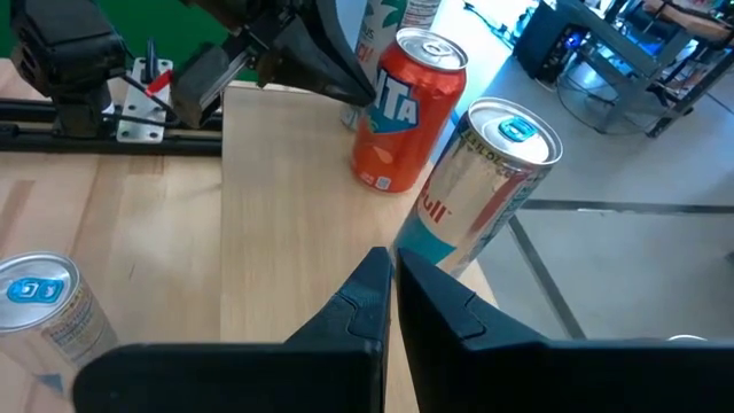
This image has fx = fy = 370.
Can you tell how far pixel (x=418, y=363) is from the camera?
Estimated at 8.2 centimetres.
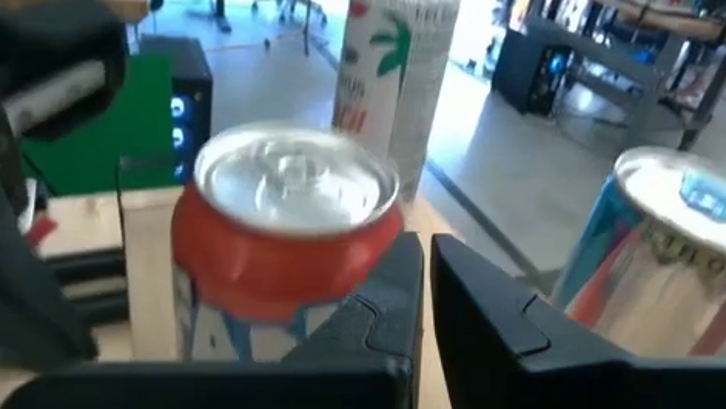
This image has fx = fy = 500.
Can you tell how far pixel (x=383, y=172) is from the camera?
Estimated at 14.4 centimetres.
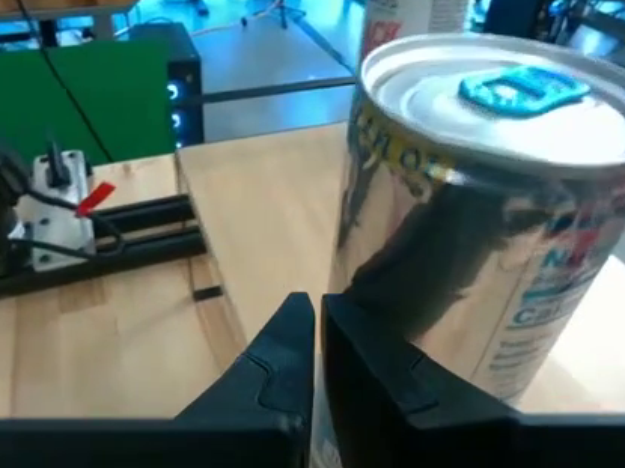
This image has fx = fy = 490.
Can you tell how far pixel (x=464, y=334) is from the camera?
Estimated at 10.2 centimetres.
